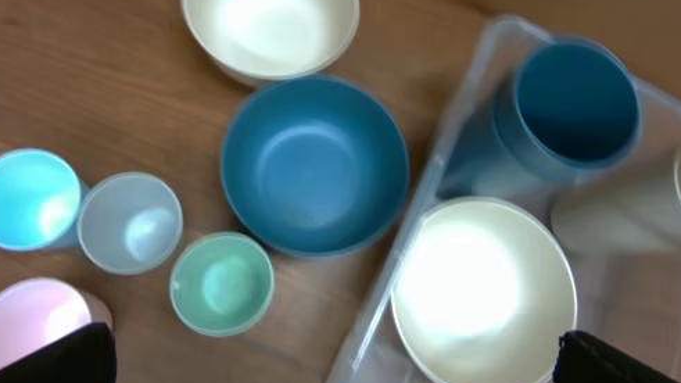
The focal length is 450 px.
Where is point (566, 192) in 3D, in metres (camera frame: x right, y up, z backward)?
(0.241, -0.001, -0.479)

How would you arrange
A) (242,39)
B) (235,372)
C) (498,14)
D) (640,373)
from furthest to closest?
(498,14) → (242,39) → (235,372) → (640,373)

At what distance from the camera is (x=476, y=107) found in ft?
1.156

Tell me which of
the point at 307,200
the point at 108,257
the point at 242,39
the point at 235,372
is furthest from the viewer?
the point at 242,39

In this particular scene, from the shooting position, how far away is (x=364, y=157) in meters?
0.465

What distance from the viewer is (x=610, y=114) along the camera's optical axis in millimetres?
305

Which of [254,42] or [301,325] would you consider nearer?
[301,325]

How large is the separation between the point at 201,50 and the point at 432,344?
381 millimetres

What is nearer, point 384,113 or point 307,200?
point 384,113

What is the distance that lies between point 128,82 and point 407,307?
1.182ft

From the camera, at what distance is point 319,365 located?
424 millimetres

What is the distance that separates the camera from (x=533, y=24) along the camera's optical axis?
1.723ft

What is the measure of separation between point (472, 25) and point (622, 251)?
30.1cm

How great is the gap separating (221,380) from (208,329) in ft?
0.299

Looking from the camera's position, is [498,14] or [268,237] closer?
[268,237]

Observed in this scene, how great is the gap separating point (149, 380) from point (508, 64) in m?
0.428

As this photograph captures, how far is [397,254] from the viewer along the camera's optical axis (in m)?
0.330

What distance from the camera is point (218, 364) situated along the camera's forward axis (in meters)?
0.409

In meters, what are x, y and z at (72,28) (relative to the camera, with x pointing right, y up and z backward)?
(-0.276, 0.168, -0.459)

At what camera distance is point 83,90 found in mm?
446

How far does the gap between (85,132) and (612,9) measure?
55.2cm

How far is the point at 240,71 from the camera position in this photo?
0.412m

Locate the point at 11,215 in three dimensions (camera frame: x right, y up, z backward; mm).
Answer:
(-271, -20, -368)
